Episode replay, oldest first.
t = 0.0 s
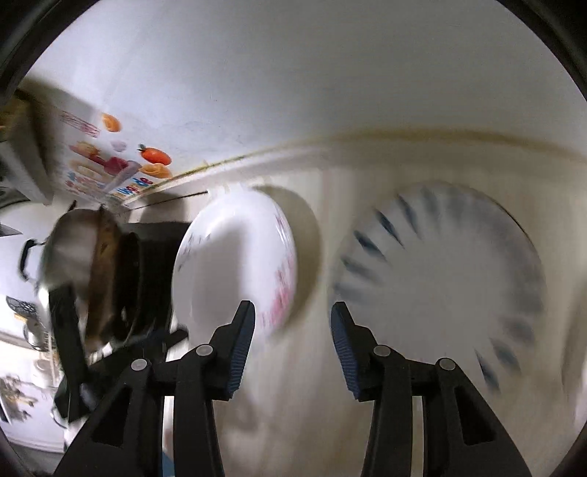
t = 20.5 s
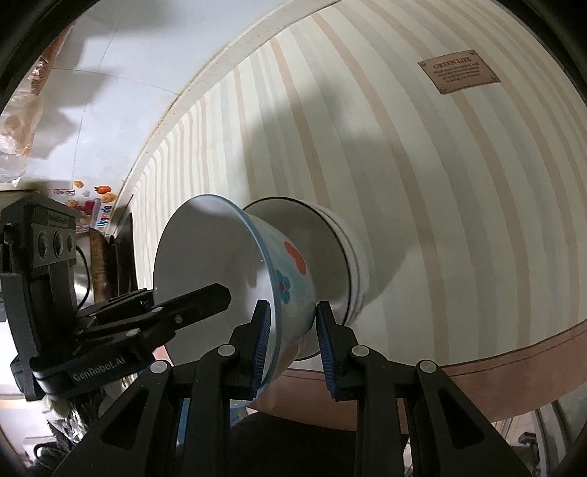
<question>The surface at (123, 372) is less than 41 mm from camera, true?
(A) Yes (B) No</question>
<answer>(B)</answer>
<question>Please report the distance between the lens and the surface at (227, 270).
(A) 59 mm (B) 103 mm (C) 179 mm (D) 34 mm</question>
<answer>(C)</answer>
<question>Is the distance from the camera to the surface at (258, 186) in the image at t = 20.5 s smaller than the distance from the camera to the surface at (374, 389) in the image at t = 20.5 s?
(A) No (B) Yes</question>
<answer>(A)</answer>
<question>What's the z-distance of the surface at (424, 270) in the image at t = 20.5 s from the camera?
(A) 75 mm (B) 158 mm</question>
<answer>(B)</answer>
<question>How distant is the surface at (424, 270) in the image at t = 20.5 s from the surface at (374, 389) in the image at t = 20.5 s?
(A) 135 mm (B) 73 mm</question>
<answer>(A)</answer>
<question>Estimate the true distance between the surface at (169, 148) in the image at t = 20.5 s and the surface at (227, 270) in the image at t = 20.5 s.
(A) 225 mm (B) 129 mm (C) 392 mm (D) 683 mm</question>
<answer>(C)</answer>
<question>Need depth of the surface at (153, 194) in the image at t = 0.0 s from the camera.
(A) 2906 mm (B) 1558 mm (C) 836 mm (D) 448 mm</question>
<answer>(D)</answer>
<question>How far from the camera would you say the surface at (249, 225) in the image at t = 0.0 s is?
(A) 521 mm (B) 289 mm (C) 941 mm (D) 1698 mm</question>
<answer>(B)</answer>
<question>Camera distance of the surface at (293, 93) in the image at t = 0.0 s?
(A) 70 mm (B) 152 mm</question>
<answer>(B)</answer>
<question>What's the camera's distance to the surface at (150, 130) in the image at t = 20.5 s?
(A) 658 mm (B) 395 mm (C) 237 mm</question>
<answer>(B)</answer>
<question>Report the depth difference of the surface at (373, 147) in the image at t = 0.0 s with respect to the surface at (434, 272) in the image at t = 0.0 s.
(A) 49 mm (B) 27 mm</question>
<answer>(B)</answer>
